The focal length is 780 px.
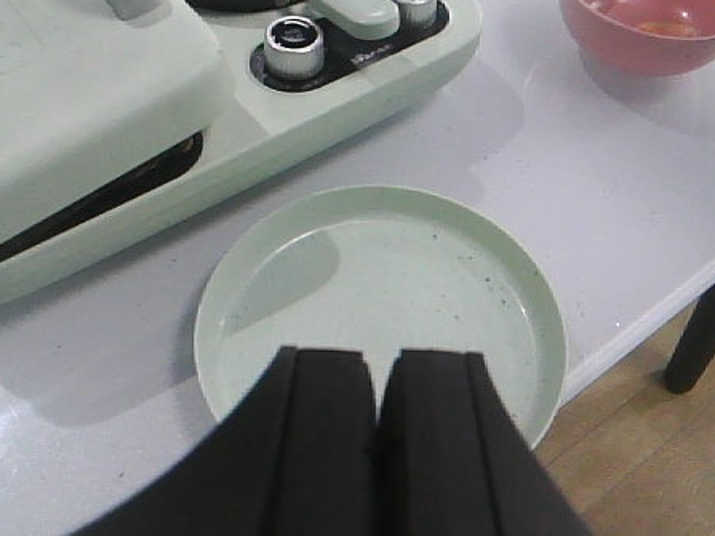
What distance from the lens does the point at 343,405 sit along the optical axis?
0.101m

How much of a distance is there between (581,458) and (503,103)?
0.837 meters

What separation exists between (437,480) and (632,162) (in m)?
0.454

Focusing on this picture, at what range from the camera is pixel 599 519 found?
1.163m

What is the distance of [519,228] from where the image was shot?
1.513ft

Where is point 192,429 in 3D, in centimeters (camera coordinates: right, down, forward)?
(-7.8, 7.6, 37.9)

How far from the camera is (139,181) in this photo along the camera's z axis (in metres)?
0.389

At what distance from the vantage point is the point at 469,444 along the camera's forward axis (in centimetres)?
9.2

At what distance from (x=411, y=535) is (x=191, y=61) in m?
0.320

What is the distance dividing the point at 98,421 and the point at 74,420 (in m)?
0.011

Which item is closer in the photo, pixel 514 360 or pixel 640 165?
pixel 514 360

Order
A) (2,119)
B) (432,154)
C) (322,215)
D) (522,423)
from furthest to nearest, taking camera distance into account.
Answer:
(432,154) → (322,215) → (522,423) → (2,119)

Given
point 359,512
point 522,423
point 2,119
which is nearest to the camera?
point 359,512

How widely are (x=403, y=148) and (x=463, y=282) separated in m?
0.110

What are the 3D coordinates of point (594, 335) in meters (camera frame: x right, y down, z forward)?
(0.127, 0.036, 0.420)

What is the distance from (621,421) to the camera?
1.255 m

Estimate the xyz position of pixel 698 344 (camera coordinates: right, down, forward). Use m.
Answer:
(0.494, 0.111, 1.137)

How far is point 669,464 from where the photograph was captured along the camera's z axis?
47.94 inches

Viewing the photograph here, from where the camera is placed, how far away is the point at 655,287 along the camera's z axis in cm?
44.0

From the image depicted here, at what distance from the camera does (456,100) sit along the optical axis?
52.3 cm

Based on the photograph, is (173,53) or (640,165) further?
(640,165)

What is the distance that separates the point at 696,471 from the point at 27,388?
1.099m

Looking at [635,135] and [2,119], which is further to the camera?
[635,135]
